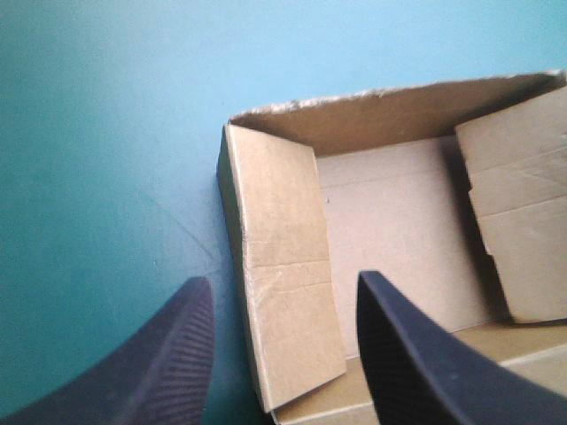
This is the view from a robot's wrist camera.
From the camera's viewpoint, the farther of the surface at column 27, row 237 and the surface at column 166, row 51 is the surface at column 166, row 51.
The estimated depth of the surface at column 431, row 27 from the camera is 43.4 centimetres.
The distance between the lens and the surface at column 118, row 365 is 7.6 centimetres.
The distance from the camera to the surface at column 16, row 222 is 34.0 centimetres.
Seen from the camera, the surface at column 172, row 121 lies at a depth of 37.8 centimetres.
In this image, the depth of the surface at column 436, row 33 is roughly 43.3 centimetres.
